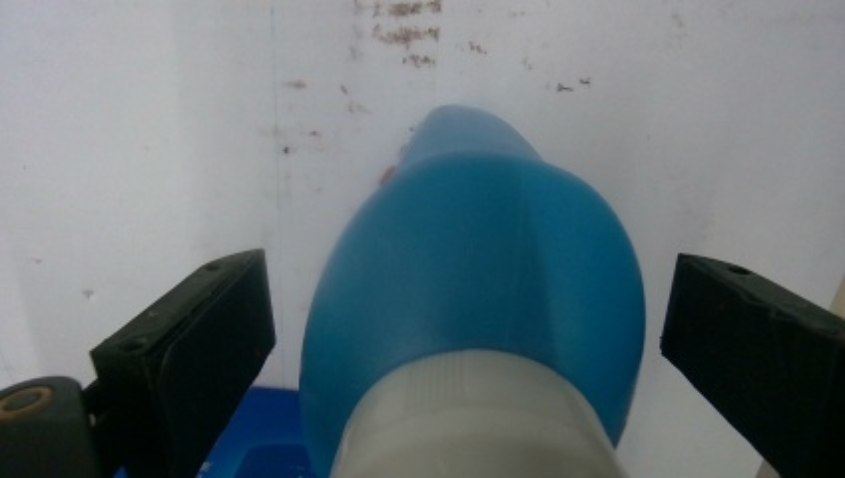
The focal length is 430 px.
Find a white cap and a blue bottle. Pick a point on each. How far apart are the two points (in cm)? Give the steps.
White cap: at (471, 413), depth ≈ 4.1 cm
Blue bottle: at (483, 263), depth ≈ 5.5 cm
Offset across the image ≈ 1.4 cm
Depth offset = 5.5 − 4.1 = 1.4 cm
Distance = √(offset across the image² + depth offset²) = √(1.4² + 1.4²) = 2.0 cm
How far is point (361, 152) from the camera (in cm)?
21.6
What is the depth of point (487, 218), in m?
0.06
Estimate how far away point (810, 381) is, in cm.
6.3
